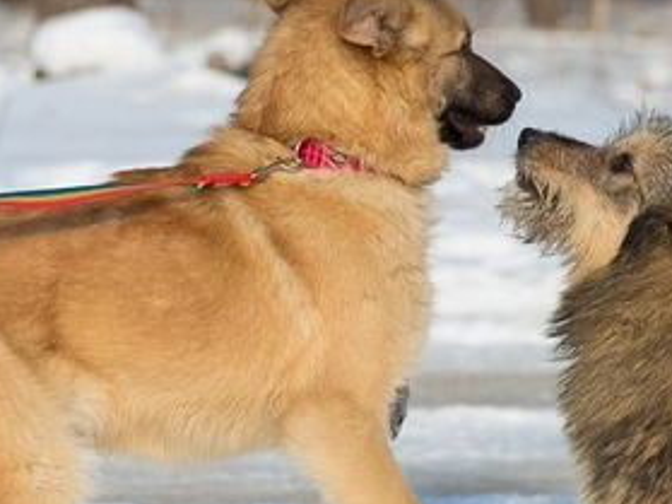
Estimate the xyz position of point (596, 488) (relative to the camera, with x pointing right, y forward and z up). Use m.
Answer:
(0.62, 4.81, -0.56)

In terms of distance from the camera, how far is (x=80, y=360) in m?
4.79

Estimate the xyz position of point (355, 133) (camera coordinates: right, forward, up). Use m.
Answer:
(0.05, 5.35, 0.31)

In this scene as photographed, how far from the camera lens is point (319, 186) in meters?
5.24

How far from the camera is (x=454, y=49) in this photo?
549 cm

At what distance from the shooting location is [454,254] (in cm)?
994

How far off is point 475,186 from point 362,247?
634 cm

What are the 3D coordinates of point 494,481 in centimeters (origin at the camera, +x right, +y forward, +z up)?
(55, 702, -79)

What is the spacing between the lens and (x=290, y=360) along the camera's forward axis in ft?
16.3

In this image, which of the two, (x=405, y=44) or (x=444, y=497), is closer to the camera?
(x=405, y=44)

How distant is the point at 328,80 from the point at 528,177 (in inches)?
26.7

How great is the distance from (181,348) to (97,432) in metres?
0.28

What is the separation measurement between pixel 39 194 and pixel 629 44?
16.7 meters

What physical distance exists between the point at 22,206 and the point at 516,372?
145 inches

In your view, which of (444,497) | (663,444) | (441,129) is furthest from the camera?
(444,497)

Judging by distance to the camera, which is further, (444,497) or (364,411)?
(444,497)

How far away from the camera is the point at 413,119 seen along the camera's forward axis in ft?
17.8

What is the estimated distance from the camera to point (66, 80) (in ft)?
50.0

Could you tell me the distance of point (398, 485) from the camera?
16.2 feet

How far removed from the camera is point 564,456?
23.9 feet

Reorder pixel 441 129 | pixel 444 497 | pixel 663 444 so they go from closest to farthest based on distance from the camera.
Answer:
1. pixel 663 444
2. pixel 441 129
3. pixel 444 497

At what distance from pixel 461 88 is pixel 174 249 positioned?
961 mm

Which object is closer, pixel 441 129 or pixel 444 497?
pixel 441 129
